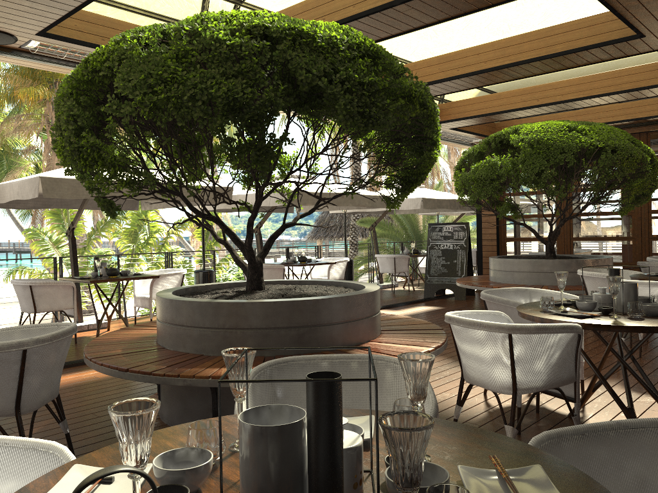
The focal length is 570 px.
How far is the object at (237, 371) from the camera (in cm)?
134.2
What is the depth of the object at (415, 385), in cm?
124.9
